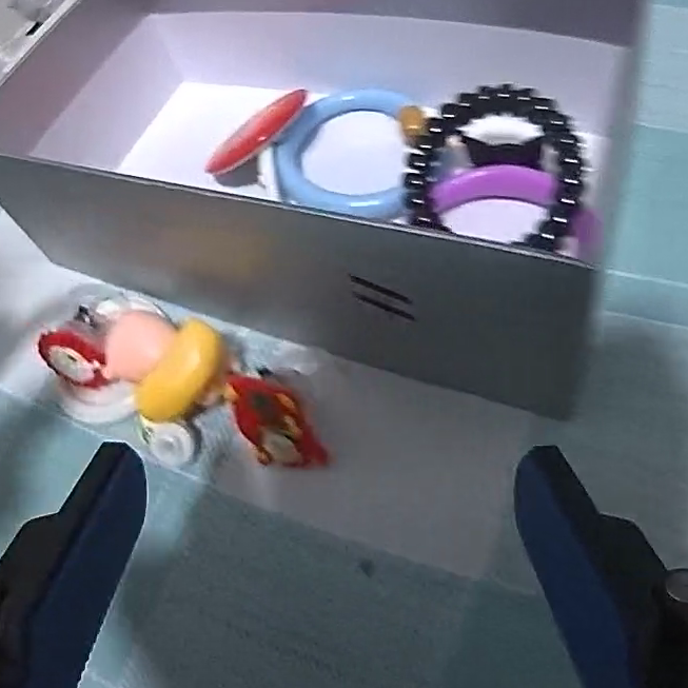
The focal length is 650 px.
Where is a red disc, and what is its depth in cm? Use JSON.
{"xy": [260, 132], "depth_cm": 19.7}
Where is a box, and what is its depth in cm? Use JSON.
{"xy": [318, 269], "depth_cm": 13.3}
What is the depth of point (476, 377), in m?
0.145
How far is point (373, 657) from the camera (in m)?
0.126
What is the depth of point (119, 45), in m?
0.222
